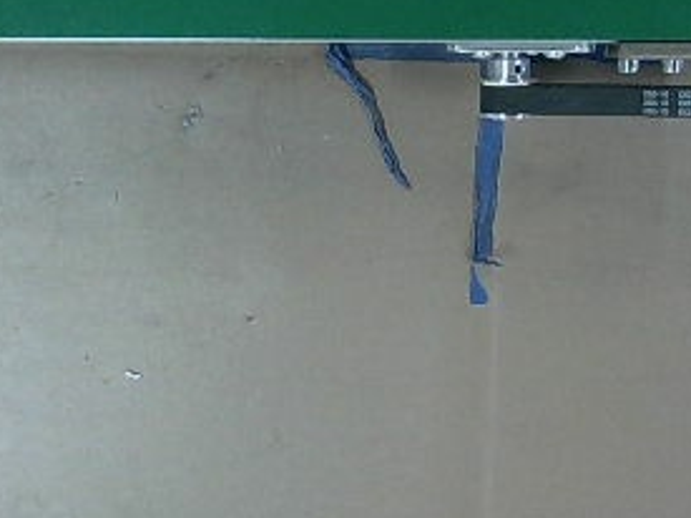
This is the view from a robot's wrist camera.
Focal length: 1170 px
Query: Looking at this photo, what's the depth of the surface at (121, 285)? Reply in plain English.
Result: In camera coordinates, the surface at (121, 285) has a depth of 18.6 inches.
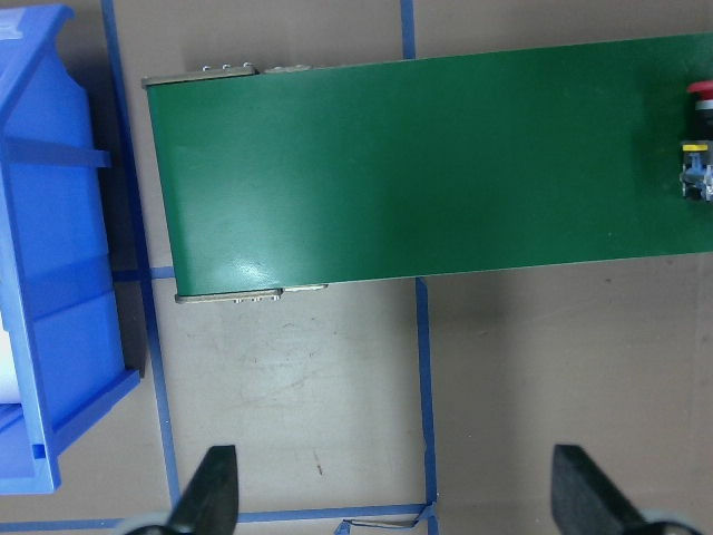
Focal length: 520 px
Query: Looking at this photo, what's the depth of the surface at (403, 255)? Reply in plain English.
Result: In camera coordinates, the surface at (403, 255) has a depth of 14.7 inches.
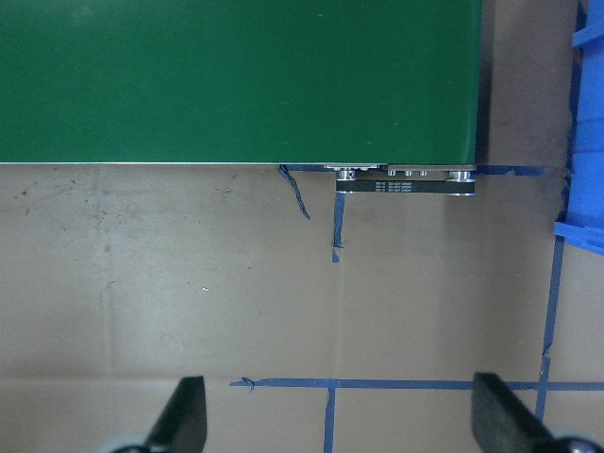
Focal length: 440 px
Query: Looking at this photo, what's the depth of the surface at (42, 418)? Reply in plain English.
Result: In camera coordinates, the surface at (42, 418) has a depth of 19.3 inches.
